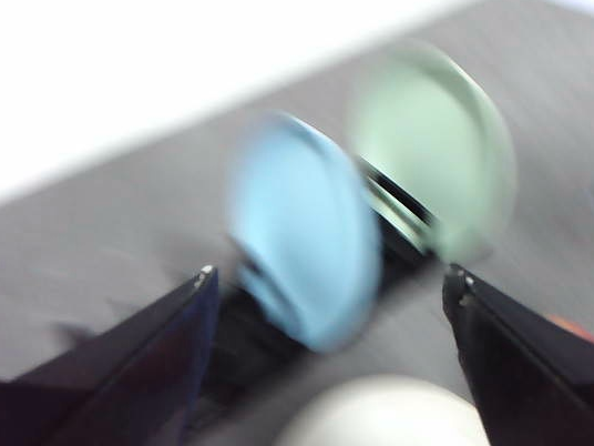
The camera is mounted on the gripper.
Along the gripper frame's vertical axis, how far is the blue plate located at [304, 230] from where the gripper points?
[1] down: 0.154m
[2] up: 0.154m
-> [1]
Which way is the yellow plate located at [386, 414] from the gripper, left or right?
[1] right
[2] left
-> [1]
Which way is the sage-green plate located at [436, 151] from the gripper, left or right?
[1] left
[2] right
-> [2]
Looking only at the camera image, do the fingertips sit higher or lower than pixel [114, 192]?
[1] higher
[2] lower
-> [2]
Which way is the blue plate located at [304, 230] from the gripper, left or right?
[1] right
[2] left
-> [2]
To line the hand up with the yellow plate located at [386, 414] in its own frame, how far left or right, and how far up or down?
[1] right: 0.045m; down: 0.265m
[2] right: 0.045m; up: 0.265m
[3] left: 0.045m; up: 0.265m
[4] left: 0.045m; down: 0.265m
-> [1]
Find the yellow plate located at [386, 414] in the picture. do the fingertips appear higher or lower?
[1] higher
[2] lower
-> [1]
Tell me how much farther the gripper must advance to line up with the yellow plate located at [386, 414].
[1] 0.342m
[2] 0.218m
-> [2]
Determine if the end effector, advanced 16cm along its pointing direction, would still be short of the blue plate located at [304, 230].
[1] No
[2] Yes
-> [2]
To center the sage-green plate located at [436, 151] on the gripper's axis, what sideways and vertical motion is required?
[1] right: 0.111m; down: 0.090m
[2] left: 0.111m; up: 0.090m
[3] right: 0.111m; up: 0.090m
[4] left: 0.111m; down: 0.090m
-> [1]
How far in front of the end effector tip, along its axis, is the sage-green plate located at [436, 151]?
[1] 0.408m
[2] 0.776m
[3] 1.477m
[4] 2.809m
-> [1]
